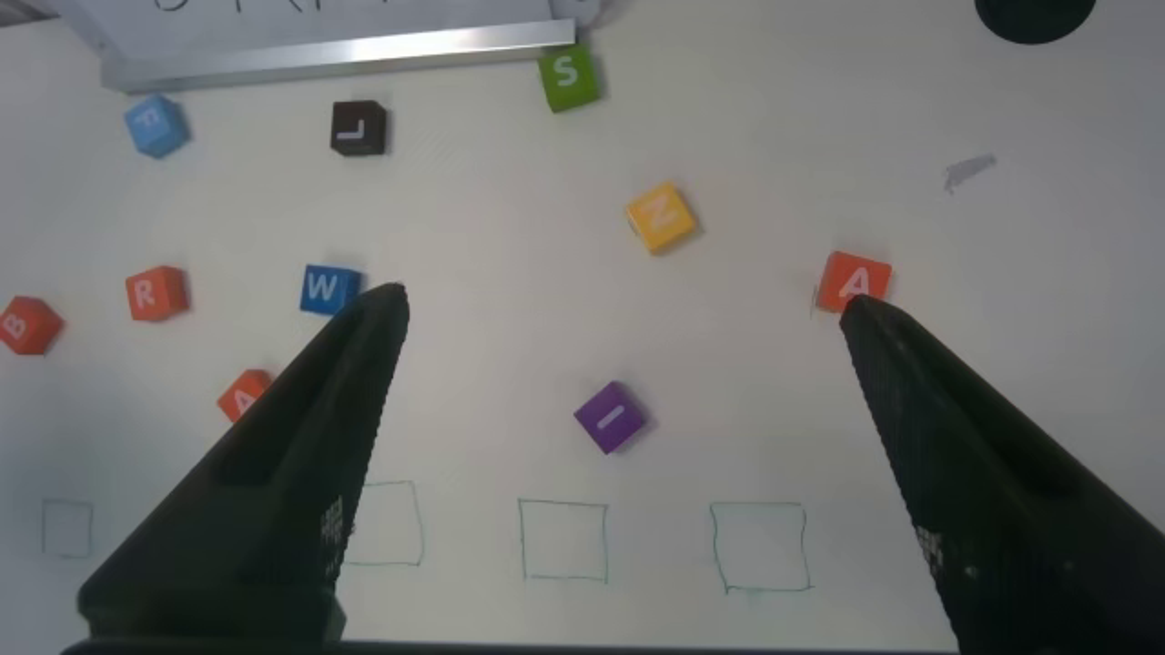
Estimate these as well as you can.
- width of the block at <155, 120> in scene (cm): 4
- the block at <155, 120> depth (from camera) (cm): 39
